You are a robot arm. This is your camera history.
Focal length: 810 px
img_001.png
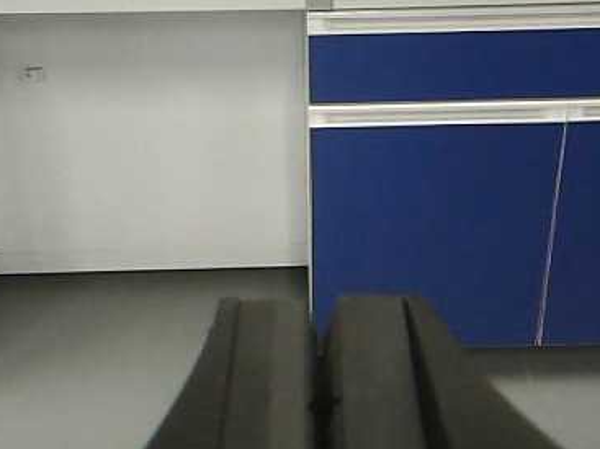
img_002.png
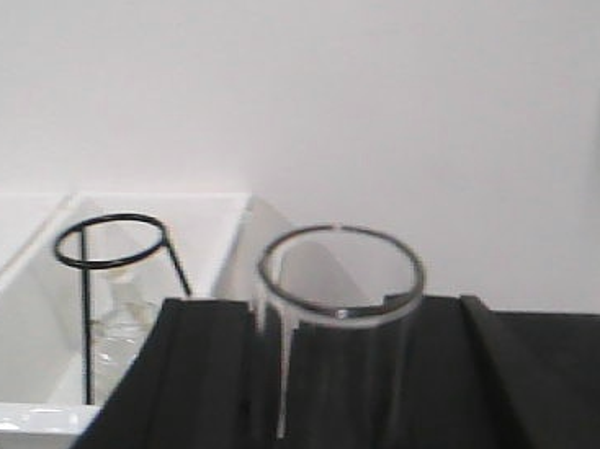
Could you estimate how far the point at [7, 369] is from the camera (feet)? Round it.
The camera sees the point at [7, 369] at a depth of 2 feet.
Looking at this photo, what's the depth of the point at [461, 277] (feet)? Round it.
The point at [461, 277] is at a depth of 2 feet.
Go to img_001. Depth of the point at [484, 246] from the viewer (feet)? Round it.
The point at [484, 246] is at a depth of 4 feet.
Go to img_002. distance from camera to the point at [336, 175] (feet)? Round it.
The distance between the lens and the point at [336, 175] is 2 feet.
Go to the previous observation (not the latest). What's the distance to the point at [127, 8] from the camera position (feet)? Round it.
From the lens, the point at [127, 8] is about 4 feet away.
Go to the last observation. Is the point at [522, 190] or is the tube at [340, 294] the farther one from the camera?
Given the point at [522, 190] and the tube at [340, 294], the farther one from the lens is the point at [522, 190].
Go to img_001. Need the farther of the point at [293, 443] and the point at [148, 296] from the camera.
From the camera's viewpoint, the farther of the point at [293, 443] and the point at [148, 296] is the point at [148, 296].
